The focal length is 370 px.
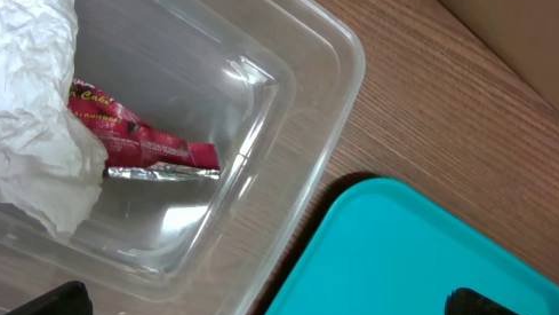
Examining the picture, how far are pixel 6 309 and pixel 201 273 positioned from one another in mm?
128

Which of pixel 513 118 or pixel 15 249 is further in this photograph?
pixel 513 118

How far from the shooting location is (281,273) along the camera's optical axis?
286 mm

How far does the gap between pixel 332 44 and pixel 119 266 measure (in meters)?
0.200

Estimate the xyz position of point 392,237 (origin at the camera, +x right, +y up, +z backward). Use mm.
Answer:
(95, -68, -314)

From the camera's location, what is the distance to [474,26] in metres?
0.314

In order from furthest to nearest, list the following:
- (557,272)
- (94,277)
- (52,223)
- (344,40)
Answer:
(557,272)
(94,277)
(52,223)
(344,40)

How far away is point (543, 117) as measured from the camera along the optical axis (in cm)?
35.5

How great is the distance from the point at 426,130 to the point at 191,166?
205 mm

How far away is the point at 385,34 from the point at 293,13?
0.487 feet

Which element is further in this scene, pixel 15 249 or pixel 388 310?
pixel 388 310

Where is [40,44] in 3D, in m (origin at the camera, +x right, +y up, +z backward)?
(-0.122, 0.058, -0.186)

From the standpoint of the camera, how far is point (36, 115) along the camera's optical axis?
0.189 metres

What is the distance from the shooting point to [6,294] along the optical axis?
23.2cm

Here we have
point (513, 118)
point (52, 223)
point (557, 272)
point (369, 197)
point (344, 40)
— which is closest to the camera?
point (344, 40)

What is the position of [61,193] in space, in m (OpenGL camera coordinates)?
(-0.124, -0.020, -0.206)

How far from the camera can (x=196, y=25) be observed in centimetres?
25.1

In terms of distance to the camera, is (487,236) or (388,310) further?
(487,236)

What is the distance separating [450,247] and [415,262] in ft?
0.125

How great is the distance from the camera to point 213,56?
0.258 meters

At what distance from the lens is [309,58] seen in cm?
20.1

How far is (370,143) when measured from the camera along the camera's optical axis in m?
0.303

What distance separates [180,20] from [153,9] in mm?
18
